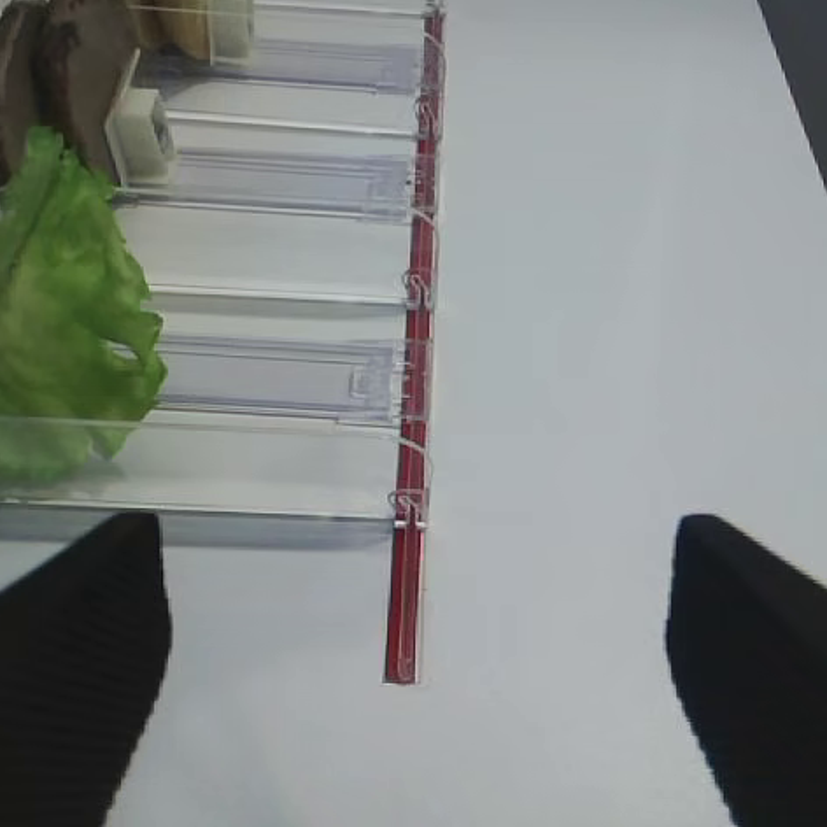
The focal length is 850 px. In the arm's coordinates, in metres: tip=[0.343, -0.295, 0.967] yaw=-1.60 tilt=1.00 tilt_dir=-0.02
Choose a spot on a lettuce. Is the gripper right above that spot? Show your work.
Lettuce: pixel (28, 321)
Spot straight below the gripper: (425, 789)
Gap right in the image ≈ -0.132 m
Gap up in the image ≈ 0.131 m
Image right, in the arm's axes = (cos(yaw), sin(yaw)) = (cos(-1.60), sin(-1.60)) = (-0.029, -1.000)
Image up, in the arm's axes = (-sin(yaw), cos(yaw)) = (1.000, -0.029)
Move = gap right × image right + gap up × image up = -0.132 × (-0.029, -1.000) + 0.131 × (1.000, -0.029) = (0.135, 0.128) m
New position = tip + move = (0.343, -0.295) + (0.135, 0.128) = (0.478, -0.167) m
Length of the move = √(0.135² + 0.128²) = 0.186 m
Lined up (within 0.02 m)? 0.186 ≥ 0.02, so no
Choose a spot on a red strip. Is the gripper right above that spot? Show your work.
Red strip: pixel (416, 440)
Spot straight below the gripper: (425, 789)
Gap right in the image ≈ -0.004 m
Gap up in the image ≈ 0.125 m
Image right, in the arm's axes = (cos(yaw), sin(yaw)) = (cos(-1.60), sin(-1.60)) = (-0.029, -1.000)
Image up, in the arm's axes = (-sin(yaw), cos(yaw)) = (1.000, -0.029)
Move = gap right × image right + gap up × image up = -0.004 × (-0.029, -1.000) + 0.125 × (1.000, -0.029) = (0.125, 0.000) m
New position = tip + move = (0.343, -0.295) + (0.125, 0.000) = (0.468, -0.295) m
Length of the move = √(0.125² + 0.000²) = 0.125 m
Lined up (within 0.02 m)? 0.125 ≥ 0.02, so no
